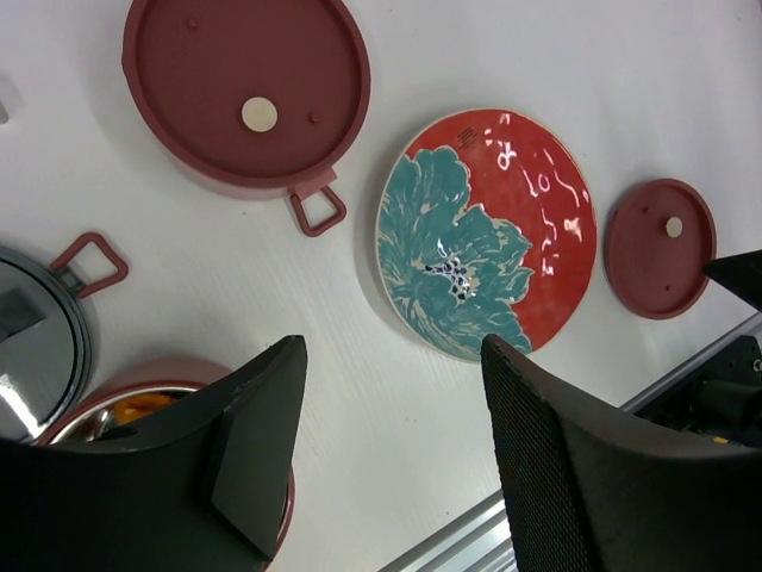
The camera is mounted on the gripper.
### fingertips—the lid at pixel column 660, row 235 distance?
44.3 centimeters.

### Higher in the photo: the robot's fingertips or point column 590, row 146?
Point column 590, row 146.

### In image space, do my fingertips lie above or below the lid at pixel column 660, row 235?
Below.

